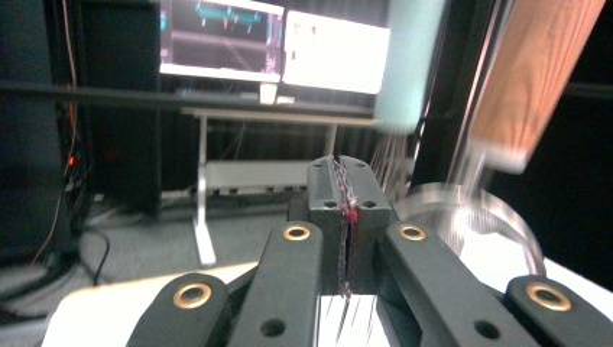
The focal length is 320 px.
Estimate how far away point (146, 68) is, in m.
1.39
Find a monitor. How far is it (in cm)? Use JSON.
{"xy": [220, 33], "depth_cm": 144.0}
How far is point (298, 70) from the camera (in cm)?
164.7
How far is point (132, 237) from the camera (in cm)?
161.7
